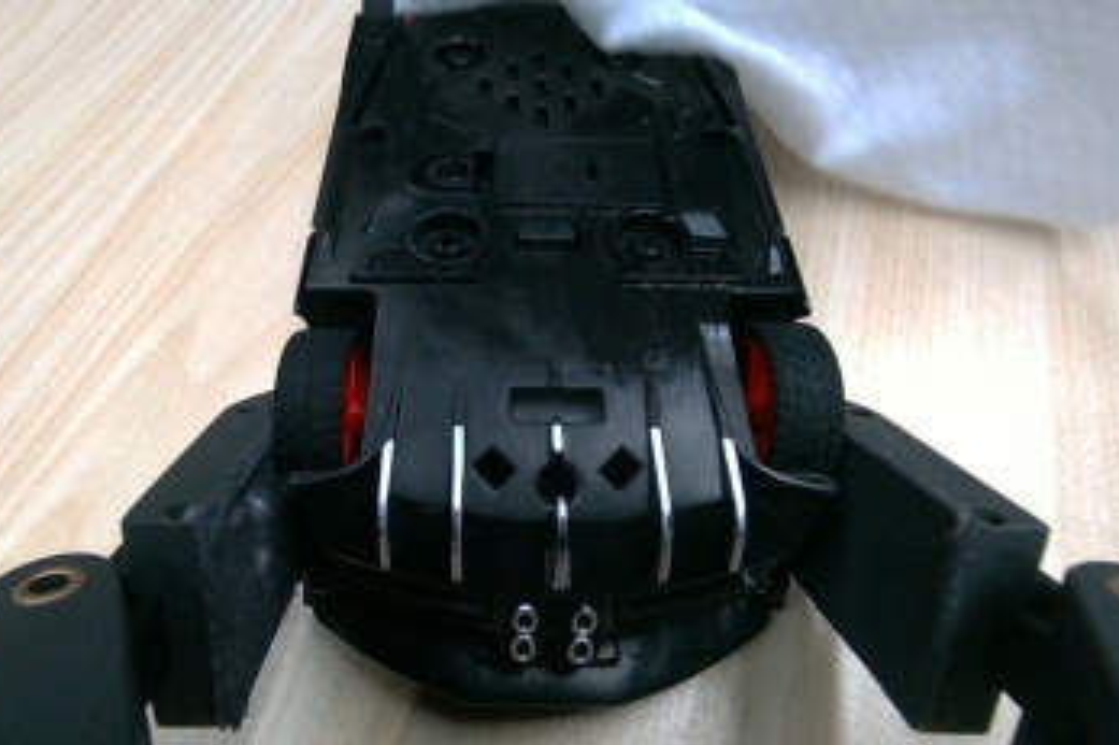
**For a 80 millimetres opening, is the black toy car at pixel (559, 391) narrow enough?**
yes

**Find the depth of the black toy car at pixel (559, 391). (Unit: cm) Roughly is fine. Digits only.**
8

